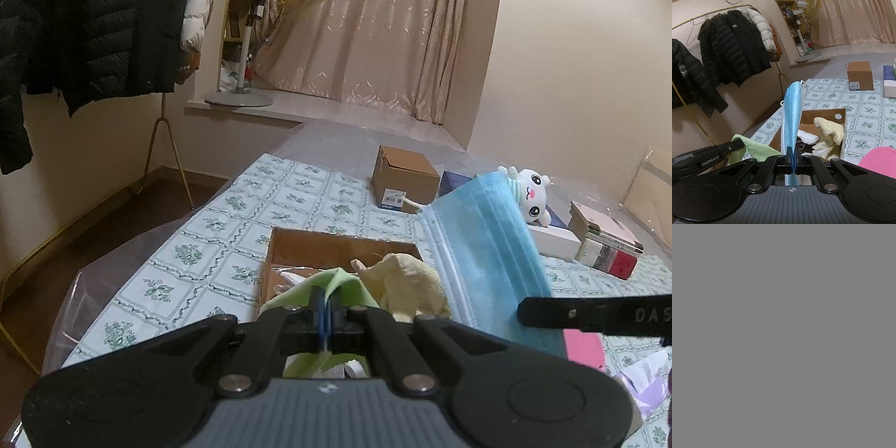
1. What's the camera depth reading for the flower-patterned bed cover at (879, 120)? Give it in inches. Reply in plain English.
The flower-patterned bed cover at (879, 120) has a depth from the camera of 13.8 inches.
2. From the camera, how far is the closed brown box at (860, 76)? Give it in inches. Reply in plain English.
Looking through the camera, the closed brown box at (860, 76) is about 19.6 inches away.
3. Could you estimate how far the spot at pixel (852, 135) is from the camera? Give it in inches. Reply in plain English.
The depth of the spot at pixel (852, 135) is 14.2 inches.
4. Tell me the distance between the camera and the white folded cloth at (808, 138). Give it in inches. Reply in plain English.
From the viewpoint of this photo, the white folded cloth at (808, 138) is 14.9 inches away.
5. Along the optical axis, what's the offset from the blue face mask at (793, 112) to the yellow towel at (829, 132)? Give it in inches. Reply in plain English.
Relative to the blue face mask at (793, 112), the yellow towel at (829, 132) is further back by 4.3 inches.
6. Camera-to-pink round lid at (885, 164) range? Give it in inches. Reply in plain English.
The pink round lid at (885, 164) appears at a camera distance of 5.4 inches.
